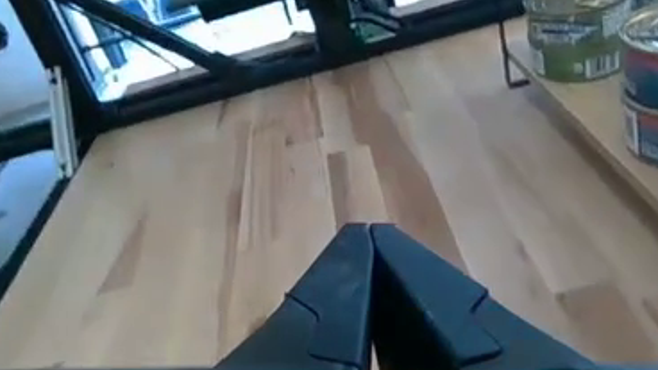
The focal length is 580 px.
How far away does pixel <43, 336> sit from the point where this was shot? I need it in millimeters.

About 463 mm from the camera.

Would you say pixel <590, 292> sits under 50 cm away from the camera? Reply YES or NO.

YES

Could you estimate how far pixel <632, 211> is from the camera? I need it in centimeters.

About 41.7 cm from the camera.

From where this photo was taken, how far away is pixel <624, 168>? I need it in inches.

Pixel <624, 168> sits about 15.4 in away.

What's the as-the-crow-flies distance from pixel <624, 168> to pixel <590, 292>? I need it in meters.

Approximately 0.088 m.

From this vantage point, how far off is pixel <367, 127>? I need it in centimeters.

It's about 60.2 cm away.

